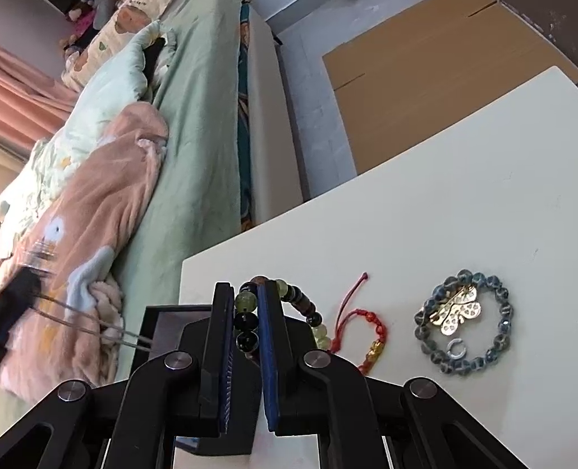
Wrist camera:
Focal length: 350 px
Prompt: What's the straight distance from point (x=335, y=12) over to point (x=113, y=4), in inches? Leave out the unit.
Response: 57.1

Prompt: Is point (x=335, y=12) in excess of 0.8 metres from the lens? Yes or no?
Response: Yes.

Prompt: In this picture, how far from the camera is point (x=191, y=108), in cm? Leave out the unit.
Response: 62.1

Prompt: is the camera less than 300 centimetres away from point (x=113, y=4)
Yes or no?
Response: Yes.

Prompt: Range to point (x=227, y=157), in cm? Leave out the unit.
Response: 59.8

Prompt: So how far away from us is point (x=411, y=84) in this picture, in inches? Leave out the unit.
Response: 35.1

